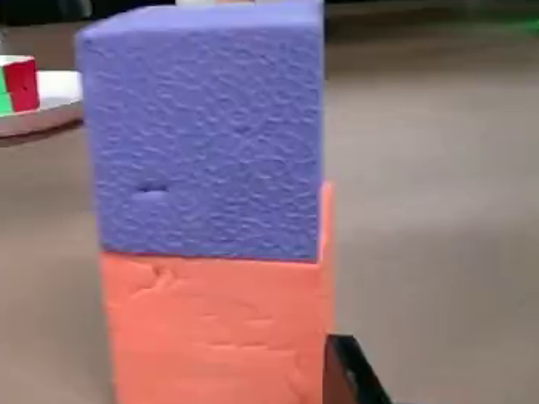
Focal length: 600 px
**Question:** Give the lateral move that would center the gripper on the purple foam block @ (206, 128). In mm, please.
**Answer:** Approximately 14 millimetres to the right.

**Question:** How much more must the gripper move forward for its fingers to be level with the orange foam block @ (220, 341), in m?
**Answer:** I'd say 0.012 metres.

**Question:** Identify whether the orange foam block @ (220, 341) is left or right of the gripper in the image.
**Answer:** Pretty sure it's right.

